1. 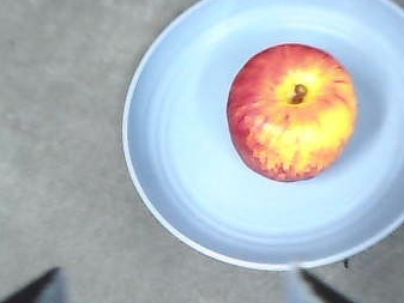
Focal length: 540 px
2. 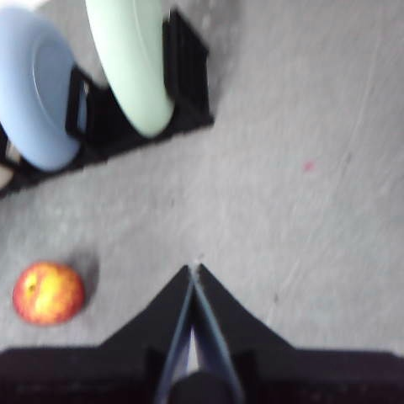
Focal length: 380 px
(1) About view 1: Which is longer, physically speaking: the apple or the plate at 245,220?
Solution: the plate
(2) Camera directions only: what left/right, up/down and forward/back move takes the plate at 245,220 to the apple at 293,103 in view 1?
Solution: 1 in to the right, 3 in up, 2 in back
